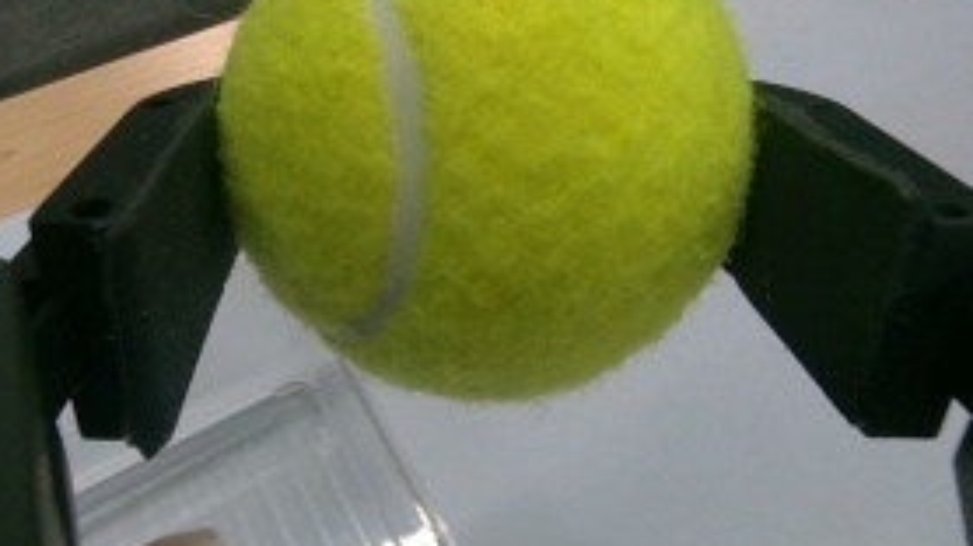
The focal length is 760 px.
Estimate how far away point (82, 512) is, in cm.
24.0
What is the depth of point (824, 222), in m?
0.088
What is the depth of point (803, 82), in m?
0.368
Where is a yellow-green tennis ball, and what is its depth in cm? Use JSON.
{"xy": [484, 89], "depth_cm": 8.0}
